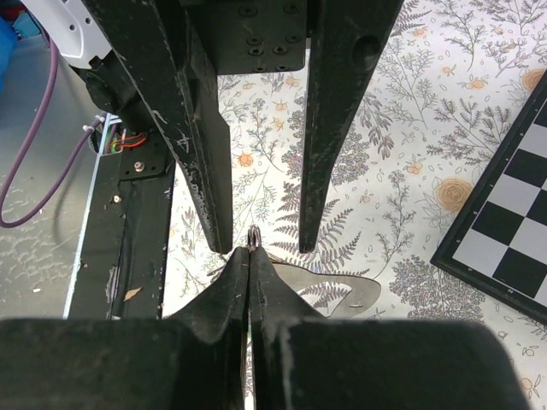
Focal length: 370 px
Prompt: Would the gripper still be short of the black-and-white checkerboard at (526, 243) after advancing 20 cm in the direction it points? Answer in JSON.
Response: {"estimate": false}

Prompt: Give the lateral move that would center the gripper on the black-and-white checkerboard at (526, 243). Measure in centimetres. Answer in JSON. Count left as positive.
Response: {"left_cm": -25.6}

